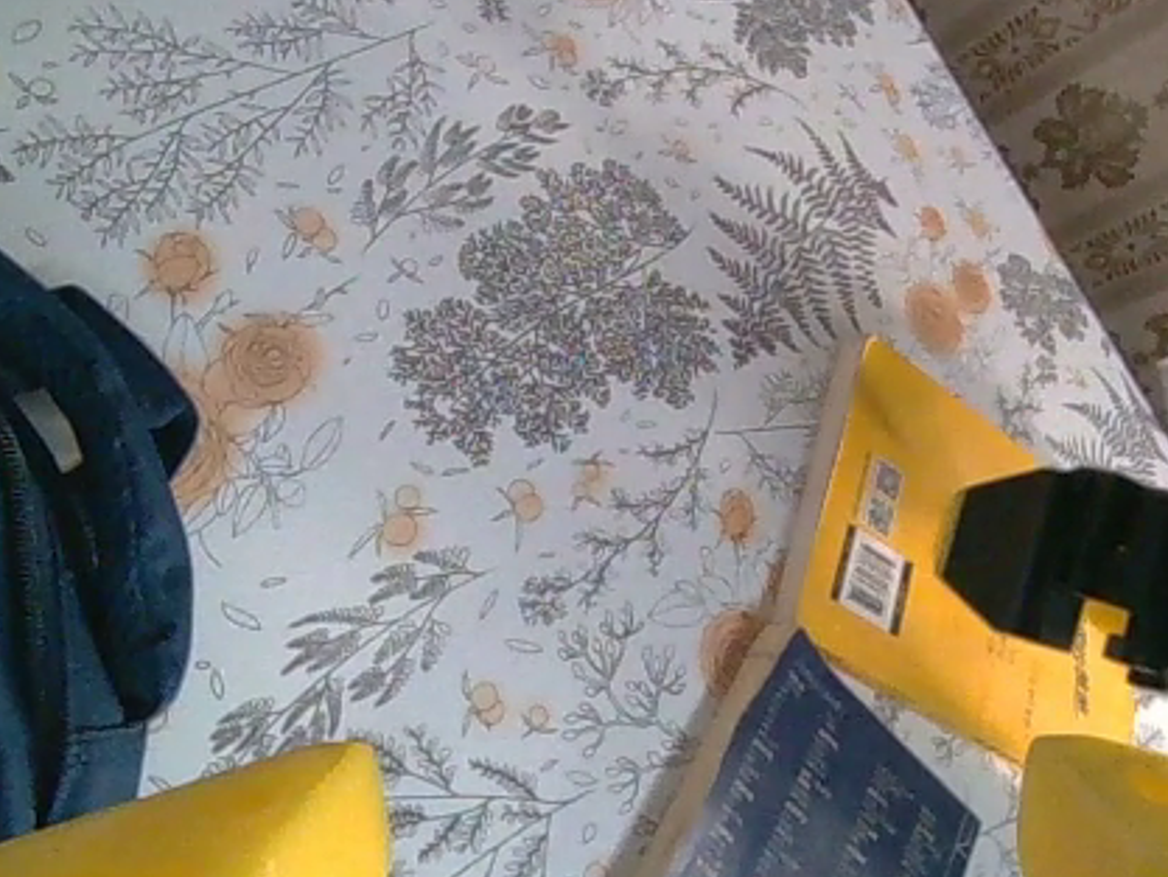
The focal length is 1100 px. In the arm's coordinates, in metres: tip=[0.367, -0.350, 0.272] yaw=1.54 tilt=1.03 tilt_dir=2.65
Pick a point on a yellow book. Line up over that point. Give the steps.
Yellow book: pixel (942, 556)
Where the gripper would land: (136, 852)
Gap right in the picture ≈ 0.248 m
Gap up in the picture ≈ 0.102 m
Picture right, in the arm's axes = (cos(yaw), sin(yaw)) = (cos(1.54), sin(1.54)) = (0.031, 1.000)
Picture up, in the arm's axes = (-sin(yaw), cos(yaw)) = (-1.000, 0.031)
Move = gap right * picture right + gap up * picture up = 0.248 * (0.031, 1.000) + 0.102 * (-1.000, 0.031) = (-0.094, 0.251) m
New position = tip + move = (0.367, -0.350) + (-0.094, 0.251) = (0.273, -0.099) m
Length of the move = sqrt((-0.094)^2 + 0.251^2) = 0.268 m
Lined up already (within 0.02 m)? 0.268 >= 0.02, so no
